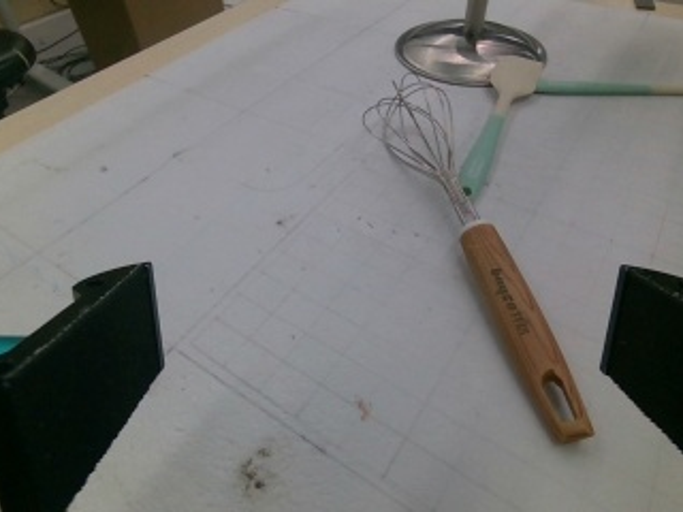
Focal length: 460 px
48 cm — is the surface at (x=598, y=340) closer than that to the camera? Yes
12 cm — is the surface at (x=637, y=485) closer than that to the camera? No
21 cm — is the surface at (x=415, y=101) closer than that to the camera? No
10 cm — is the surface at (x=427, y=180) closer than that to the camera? No
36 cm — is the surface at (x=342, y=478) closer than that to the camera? Yes
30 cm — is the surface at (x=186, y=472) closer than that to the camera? Yes
